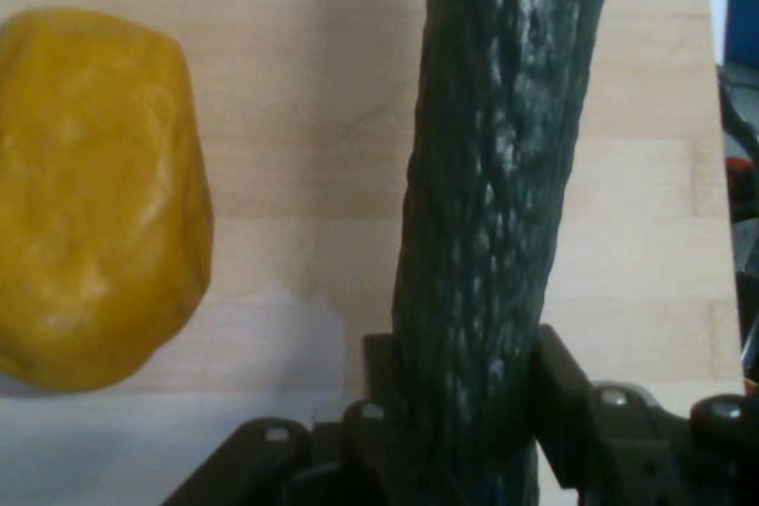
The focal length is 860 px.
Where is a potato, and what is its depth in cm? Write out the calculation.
Pixel: (80, 199)
Edge pixels: (61, 9), (99, 388)
Size in pixels = √((99 − 61)² + (388 − 9)²) = 381 px
Physical size ≈ 8.9 cm
Distance from the camera = focal length × physical size ÷ size in pixels = 860 × 8.9 ÷ 381 = 20.1 cm
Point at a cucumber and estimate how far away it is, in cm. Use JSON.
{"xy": [506, 168], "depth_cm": 15.3}
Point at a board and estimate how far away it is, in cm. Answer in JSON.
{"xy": [290, 67], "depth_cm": 24.9}
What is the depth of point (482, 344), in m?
0.16
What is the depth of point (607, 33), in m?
0.27
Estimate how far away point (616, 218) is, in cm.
25.8
